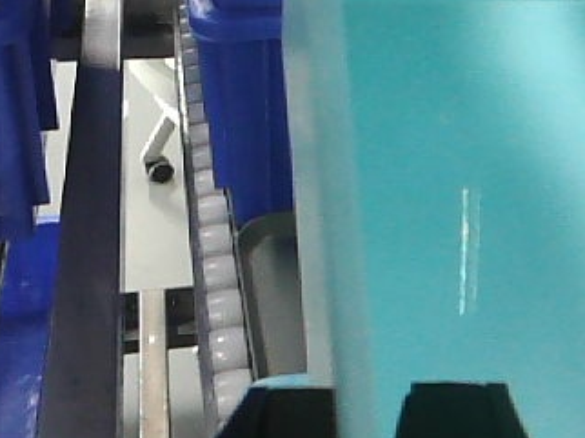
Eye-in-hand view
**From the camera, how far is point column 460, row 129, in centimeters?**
22.9

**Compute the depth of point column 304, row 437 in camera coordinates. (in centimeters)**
10.0

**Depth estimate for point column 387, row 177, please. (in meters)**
0.235

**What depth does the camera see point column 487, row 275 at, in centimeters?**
22.1

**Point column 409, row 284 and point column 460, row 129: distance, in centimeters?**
4.2

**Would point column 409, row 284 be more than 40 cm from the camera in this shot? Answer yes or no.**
No.

